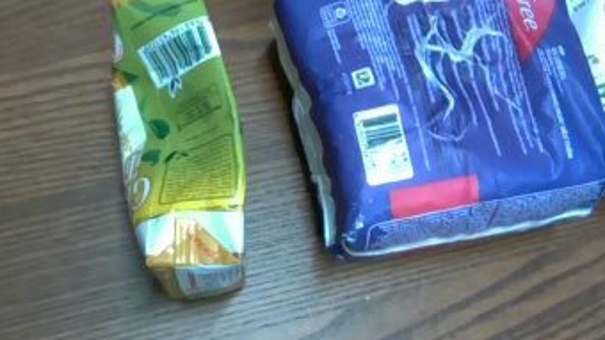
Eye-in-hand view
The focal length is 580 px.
Input: The barcode near x=185, y=47: how wide? Use centimeters.
Output: 1.9
